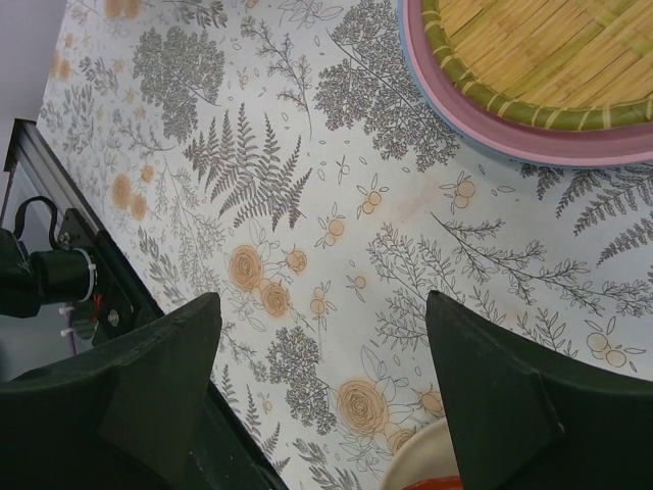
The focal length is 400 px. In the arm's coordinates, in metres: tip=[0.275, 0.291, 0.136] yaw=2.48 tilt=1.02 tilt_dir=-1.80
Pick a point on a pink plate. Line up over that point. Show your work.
Pink plate: at (624, 145)
Where the gripper would land: (436, 282)
Error right in the picture ≈ 0.094 m
Error up in the picture ≈ 0.063 m
Picture right, in the arm's axes = (cos(yaw), sin(yaw)) = (cos(2.48), sin(2.48)) = (-0.789, 0.614)
Picture up, in the arm's axes = (-sin(yaw), cos(yaw)) = (-0.614, -0.789)
Move = error right × picture right + error up × picture up = 0.094 × (-0.789, 0.614) + 0.063 × (-0.614, -0.789) = (-0.113, 0.008) m
Target = tip + move = (0.275, 0.291) + (-0.113, 0.008) = (0.162, 0.299) m
Distance to move = √((-0.113)² + 0.008²) = 0.113 m
Already lined up (within 0.02 m)? 0.113 ≥ 0.02, so no
